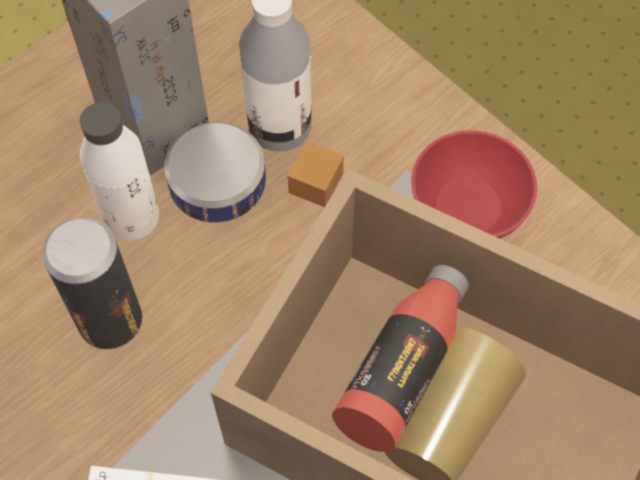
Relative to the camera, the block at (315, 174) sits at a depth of 92.6cm.
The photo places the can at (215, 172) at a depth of 92.1cm.
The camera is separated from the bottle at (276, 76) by 87.1cm.
